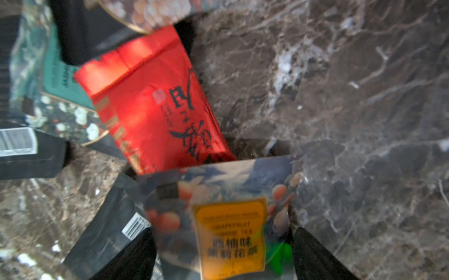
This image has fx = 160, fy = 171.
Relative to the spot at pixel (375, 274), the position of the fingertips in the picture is higher.
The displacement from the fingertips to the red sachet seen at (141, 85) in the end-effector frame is 39mm left, 77mm up and 14mm forward.
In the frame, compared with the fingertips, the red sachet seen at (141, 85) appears higher.
